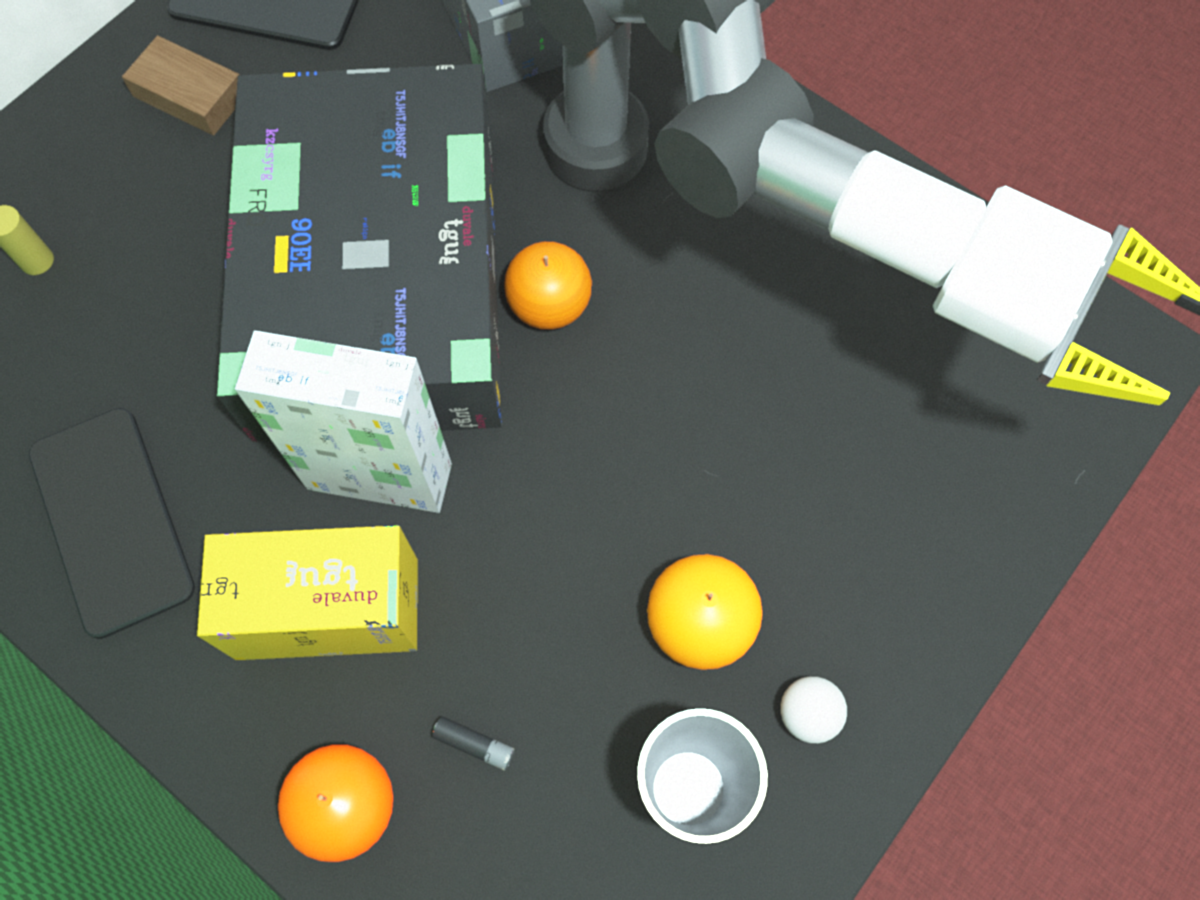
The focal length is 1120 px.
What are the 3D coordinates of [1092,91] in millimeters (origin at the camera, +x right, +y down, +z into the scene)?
(819, -596, 1865)

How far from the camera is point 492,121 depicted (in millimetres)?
871

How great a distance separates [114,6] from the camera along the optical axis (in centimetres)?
102.8

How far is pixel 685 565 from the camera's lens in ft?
2.25

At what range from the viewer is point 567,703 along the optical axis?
0.71 m

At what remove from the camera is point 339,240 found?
2.427 ft

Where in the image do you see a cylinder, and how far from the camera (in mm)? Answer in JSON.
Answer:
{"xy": [23, 243], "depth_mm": 787}

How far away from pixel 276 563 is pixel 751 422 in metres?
0.33

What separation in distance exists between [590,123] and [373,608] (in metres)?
0.38

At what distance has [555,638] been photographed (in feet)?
2.38

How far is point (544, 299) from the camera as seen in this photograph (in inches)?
29.93

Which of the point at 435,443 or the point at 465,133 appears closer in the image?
the point at 435,443

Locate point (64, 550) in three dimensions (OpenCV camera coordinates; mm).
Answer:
(-351, 66, 736)

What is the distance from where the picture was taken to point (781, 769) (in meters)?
0.70

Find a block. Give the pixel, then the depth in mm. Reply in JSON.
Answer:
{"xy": [183, 85], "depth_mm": 852}

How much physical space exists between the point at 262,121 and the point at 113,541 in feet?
0.99

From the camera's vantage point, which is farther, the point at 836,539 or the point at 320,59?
the point at 320,59

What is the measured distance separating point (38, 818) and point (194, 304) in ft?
1.30

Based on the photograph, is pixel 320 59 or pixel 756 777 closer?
pixel 756 777
